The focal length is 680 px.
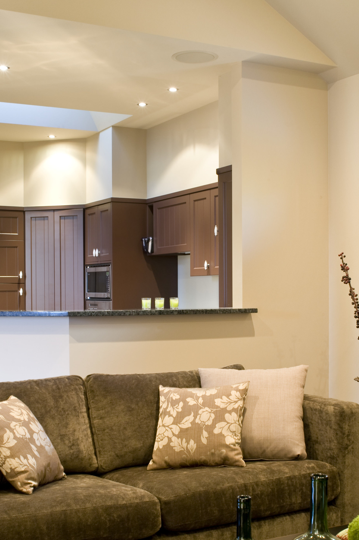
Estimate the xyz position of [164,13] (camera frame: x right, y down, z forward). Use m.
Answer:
(-0.09, -1.52, 4.18)

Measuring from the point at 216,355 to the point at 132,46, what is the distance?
2.01m

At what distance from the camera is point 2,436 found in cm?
251

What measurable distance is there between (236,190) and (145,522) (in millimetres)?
2688

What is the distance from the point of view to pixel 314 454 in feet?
10.2

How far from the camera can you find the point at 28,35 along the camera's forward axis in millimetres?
4115

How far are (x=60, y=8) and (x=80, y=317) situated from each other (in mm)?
1718

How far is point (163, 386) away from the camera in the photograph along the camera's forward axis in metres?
3.20

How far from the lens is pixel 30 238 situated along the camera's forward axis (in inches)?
296

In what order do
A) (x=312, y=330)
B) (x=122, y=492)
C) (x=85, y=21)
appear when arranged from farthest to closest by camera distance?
(x=312, y=330), (x=85, y=21), (x=122, y=492)

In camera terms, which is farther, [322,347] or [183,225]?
[183,225]

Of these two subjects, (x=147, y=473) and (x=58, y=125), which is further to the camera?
(x=58, y=125)

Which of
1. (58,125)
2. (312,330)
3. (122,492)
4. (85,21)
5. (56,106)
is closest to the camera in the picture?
(122,492)

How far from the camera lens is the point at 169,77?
5052mm

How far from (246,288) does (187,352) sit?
626 mm

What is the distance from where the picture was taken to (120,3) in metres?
4.06

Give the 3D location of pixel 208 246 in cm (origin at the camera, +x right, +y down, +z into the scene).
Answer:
(25, -20, 582)

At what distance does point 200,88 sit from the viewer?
5461 millimetres

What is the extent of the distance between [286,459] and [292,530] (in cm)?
34

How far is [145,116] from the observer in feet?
20.9

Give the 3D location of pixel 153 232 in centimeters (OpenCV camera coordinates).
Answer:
(-26, -37, 687)

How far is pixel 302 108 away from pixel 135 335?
2.03 m
